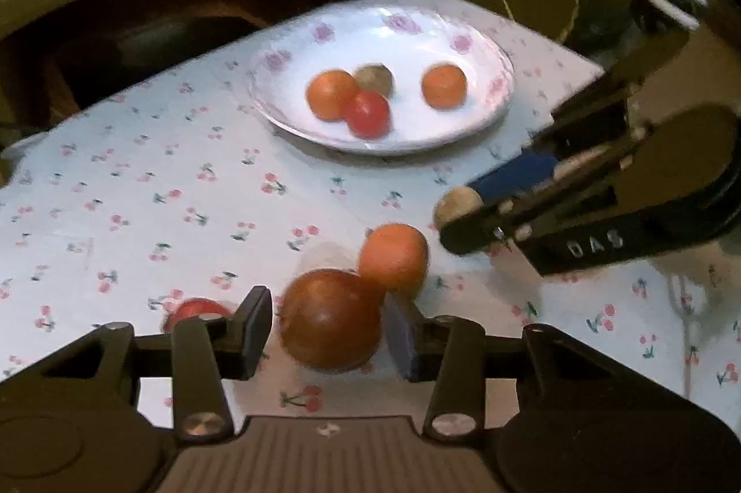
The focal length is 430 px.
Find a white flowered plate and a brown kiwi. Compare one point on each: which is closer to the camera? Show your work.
White flowered plate: at (489, 110), depth ≈ 24.0 cm
Brown kiwi: at (454, 203), depth ≈ 20.0 cm
Compare the depths: 20.0 < 24.0
Answer: brown kiwi
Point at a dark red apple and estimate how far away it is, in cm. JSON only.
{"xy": [330, 328], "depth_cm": 14.3}
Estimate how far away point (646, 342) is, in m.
0.154
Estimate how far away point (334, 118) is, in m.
0.266
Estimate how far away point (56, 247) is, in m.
0.229
